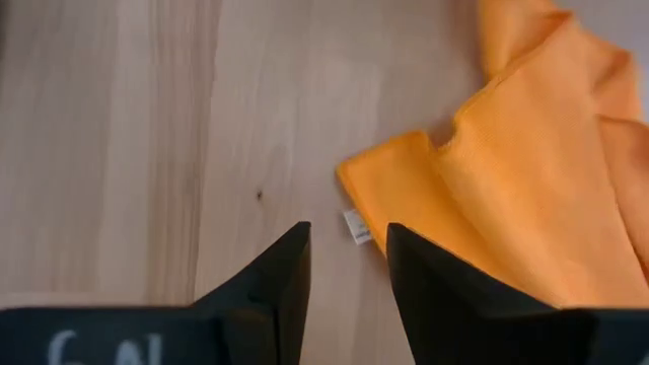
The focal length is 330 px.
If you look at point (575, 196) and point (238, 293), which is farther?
point (575, 196)

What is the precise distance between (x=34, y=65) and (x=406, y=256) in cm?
18.6

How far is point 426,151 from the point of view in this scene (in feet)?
0.665

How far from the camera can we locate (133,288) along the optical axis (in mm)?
169

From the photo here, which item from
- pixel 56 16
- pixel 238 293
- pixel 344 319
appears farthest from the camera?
pixel 344 319

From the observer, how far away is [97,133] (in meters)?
0.161

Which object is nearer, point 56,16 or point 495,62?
point 56,16

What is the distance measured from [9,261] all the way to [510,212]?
26.8 centimetres

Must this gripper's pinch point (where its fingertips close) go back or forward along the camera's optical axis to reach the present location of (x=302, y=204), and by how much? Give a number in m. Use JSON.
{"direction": "forward", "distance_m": 0.080}

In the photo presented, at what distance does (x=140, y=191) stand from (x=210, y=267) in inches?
2.10

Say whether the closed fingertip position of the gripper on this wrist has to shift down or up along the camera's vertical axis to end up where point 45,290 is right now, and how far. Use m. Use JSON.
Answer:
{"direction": "down", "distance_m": 0.034}

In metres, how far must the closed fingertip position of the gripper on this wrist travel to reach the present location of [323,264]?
0.091

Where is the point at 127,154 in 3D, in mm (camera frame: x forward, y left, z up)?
(165, 101, 15)

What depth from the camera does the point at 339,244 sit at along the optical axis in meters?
0.197

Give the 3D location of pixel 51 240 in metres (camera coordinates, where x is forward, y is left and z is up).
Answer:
(0.159, 0.134, -0.028)

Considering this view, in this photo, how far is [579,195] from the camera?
0.222 metres

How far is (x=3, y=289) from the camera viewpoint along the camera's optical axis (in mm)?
155

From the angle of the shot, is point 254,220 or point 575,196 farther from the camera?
point 575,196

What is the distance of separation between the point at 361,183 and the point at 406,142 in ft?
0.123

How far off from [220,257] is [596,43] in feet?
0.948

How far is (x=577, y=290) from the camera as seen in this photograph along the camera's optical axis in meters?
0.220

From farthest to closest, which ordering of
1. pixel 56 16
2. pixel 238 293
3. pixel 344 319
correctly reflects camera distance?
pixel 344 319
pixel 56 16
pixel 238 293

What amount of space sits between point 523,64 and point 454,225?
0.111 metres

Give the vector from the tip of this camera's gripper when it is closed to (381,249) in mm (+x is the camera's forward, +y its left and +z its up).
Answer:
(89, -22, -21)

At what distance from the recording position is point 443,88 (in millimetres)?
209

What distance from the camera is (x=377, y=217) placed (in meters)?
0.196

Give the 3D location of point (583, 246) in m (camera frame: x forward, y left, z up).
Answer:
(0.223, -0.175, -0.043)
